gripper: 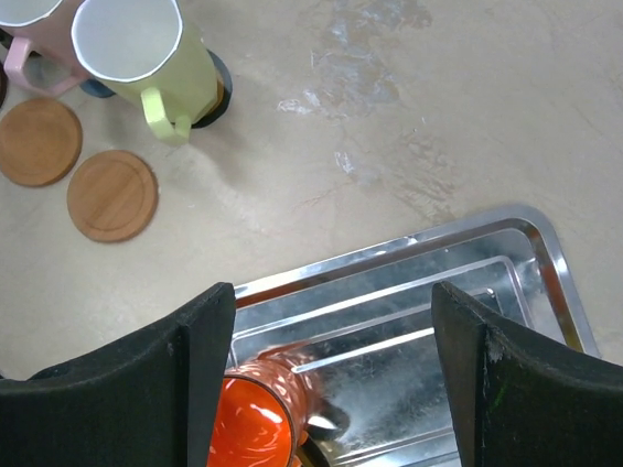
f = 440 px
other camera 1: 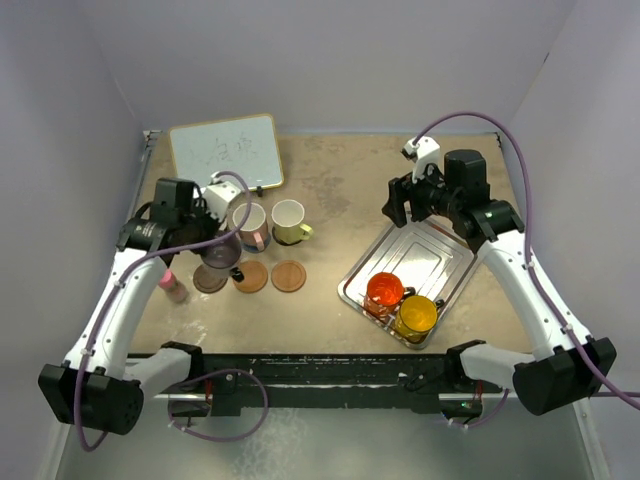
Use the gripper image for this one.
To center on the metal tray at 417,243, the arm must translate right.
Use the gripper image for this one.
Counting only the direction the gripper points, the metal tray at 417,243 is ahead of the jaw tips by 161 millimetres.
